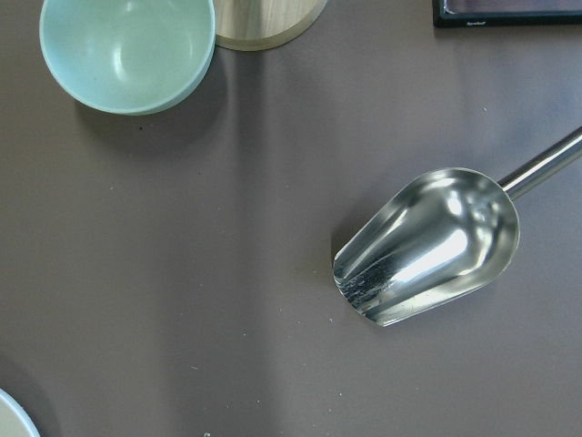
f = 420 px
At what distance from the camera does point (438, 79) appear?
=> Approximately 368 mm.
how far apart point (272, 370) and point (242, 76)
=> Approximately 257 mm.
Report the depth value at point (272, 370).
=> Approximately 360 mm.
